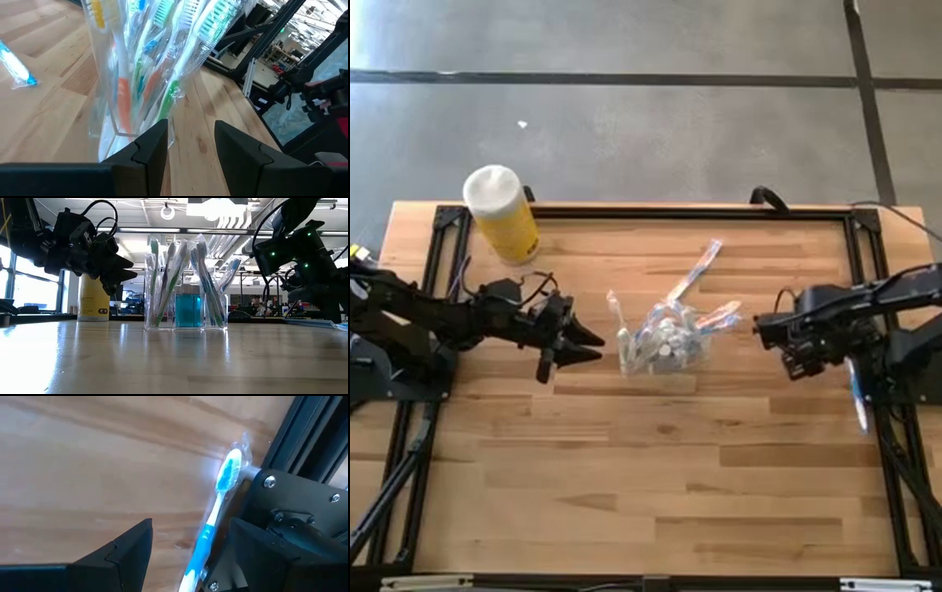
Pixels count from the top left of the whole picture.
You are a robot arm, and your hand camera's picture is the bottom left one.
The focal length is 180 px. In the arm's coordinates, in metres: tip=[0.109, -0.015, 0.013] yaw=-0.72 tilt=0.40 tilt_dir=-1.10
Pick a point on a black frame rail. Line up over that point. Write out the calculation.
Black frame rail: at (304, 445)
Spot straight below the gripper: (177, 501)
Error right in the picture: about 0.106 m
Error up in the picture: about 0.036 m
Picture right, in the arm's axes = (cos(yaw), sin(yaw)) = (cos(-0.72), sin(-0.72)) = (0.752, -0.659)
Picture up, in the arm's axes = (-sin(yaw), cos(yaw)) = (0.659, 0.752)
Move = error right * picture right + error up * picture up = 0.106 * (0.752, -0.659) + 0.036 * (0.659, 0.752) = (0.103, -0.043) m
New position = tip + move = (0.109, -0.015) + (0.103, -0.043) = (0.212, -0.058) m
Length of the move = sqrt(0.103^2 + (-0.043)^2) = 0.112 m
Lined up to begin with (within 0.02 m)? 0.112 >= 0.02, so no
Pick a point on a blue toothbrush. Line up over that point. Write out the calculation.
Blue toothbrush: at (204, 540)
Spot straight below the gripper: (177, 501)
Error right in the picture: about 0.021 m
Error up in the picture: about -0.038 m
Picture right, in the arm's axes = (cos(yaw), sin(yaw)) = (cos(-0.72), sin(-0.72)) = (0.752, -0.659)
Picture up, in the arm's axes = (-sin(yaw), cos(yaw)) = (0.659, 0.752)
Move = error right * picture right + error up * picture up = 0.021 * (0.752, -0.659) + (-0.038) * (0.659, 0.752) = (-0.009, -0.042) m
New position = tip + move = (0.109, -0.015) + (-0.009, -0.042) = (0.100, -0.057) m
Length of the move = sqrt((-0.009)^2 + (-0.042)^2) = 0.043 m
Lined up to begin with (within 0.02 m)? 0.043 >= 0.02, so no
